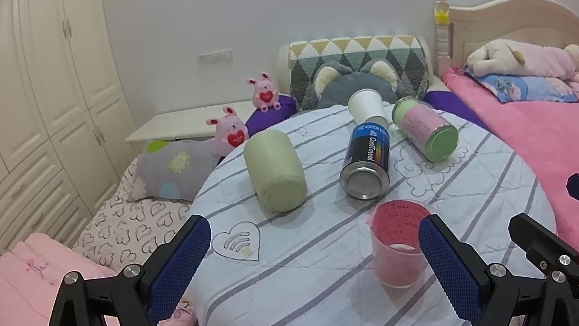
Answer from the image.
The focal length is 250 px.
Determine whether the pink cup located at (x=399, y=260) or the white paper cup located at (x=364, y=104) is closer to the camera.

the pink cup

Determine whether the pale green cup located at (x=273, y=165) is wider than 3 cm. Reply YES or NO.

YES

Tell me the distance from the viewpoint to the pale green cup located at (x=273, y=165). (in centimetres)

31.5 cm

